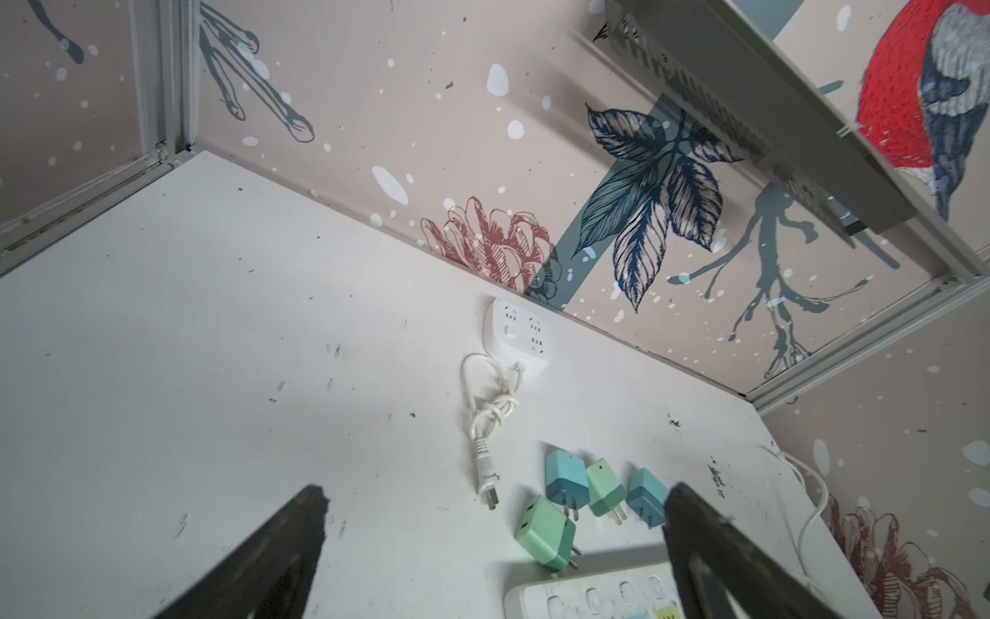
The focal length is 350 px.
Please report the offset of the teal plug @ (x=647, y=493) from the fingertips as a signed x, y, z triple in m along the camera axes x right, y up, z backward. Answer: [0.185, -0.162, -0.319]
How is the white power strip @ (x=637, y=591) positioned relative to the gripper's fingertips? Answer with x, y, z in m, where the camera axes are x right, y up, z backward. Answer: [0.133, -0.197, -0.223]
